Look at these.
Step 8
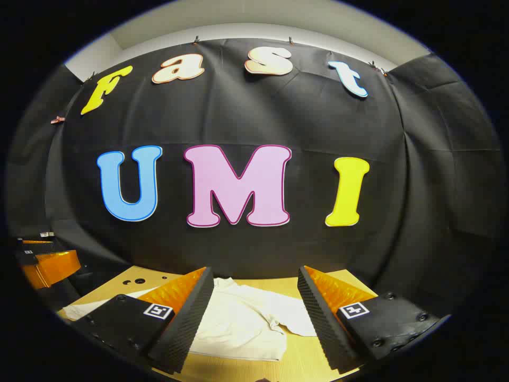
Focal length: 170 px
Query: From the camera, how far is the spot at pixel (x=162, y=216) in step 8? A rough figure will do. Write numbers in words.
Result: Fifty-five centimetres
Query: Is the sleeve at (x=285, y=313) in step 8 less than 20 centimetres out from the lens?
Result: No
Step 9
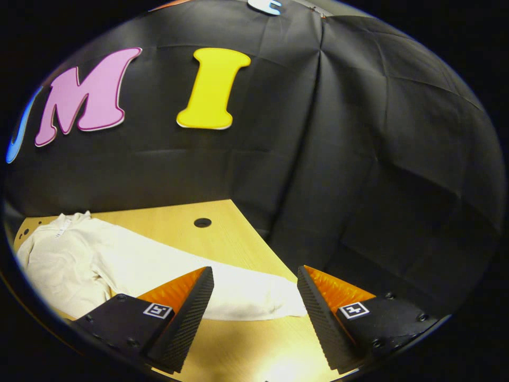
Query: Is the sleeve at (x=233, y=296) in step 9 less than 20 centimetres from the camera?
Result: No
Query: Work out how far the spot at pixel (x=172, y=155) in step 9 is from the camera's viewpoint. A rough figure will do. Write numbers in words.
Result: Forty-four centimetres
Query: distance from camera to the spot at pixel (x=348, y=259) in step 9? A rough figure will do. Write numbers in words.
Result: Fifty-two centimetres
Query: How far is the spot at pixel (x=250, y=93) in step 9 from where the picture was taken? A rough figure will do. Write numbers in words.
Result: Forty-four centimetres
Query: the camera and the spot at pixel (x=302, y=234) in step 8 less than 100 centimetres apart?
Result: Yes
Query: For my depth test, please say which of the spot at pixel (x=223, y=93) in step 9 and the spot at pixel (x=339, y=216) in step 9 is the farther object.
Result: The spot at pixel (x=339, y=216) in step 9
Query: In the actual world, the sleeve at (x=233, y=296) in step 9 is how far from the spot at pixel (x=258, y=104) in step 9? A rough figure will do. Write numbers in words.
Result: Fifty-seven centimetres
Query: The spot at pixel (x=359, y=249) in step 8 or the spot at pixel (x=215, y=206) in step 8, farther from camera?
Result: The spot at pixel (x=359, y=249) in step 8
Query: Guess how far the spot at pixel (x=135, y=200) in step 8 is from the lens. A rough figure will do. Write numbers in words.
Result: Fifty-three centimetres
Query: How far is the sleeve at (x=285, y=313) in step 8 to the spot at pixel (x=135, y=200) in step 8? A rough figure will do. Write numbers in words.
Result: Seventy centimetres
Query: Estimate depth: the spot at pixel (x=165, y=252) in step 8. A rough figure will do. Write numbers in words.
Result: Fifty-nine centimetres
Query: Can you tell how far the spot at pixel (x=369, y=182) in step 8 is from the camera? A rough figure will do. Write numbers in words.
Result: Fifty-nine centimetres
